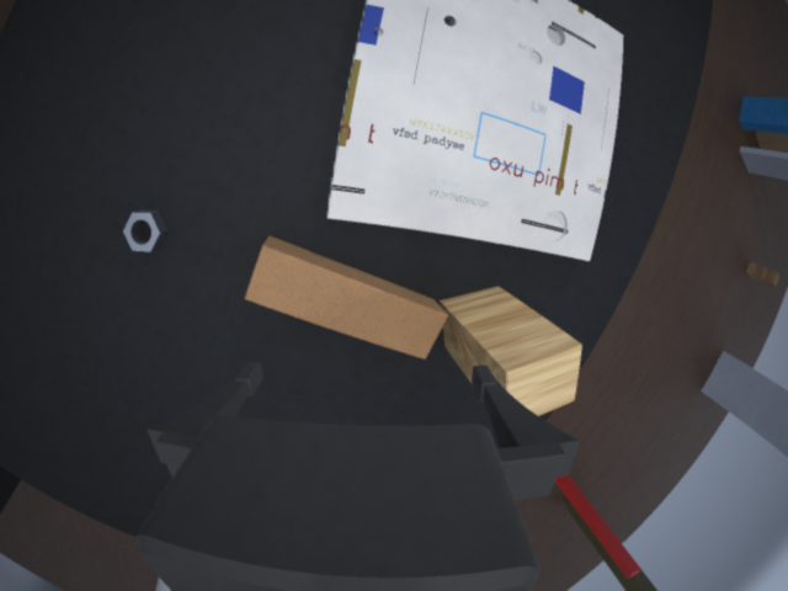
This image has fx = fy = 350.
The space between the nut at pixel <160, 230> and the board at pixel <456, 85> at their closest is 4.4 inches.
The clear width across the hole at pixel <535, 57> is 0.4 inches.
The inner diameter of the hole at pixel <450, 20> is 0.3 inches.
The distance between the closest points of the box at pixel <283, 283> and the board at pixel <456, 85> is 1.0 inches.
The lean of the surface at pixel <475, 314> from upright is 0 deg.
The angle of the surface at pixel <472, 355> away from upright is 0 deg.
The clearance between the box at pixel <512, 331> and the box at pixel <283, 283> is 0.2 inches.
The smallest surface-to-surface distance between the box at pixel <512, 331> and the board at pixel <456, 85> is 1.4 inches.
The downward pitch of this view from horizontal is 66 deg.
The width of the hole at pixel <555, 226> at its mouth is 1.0 inches.
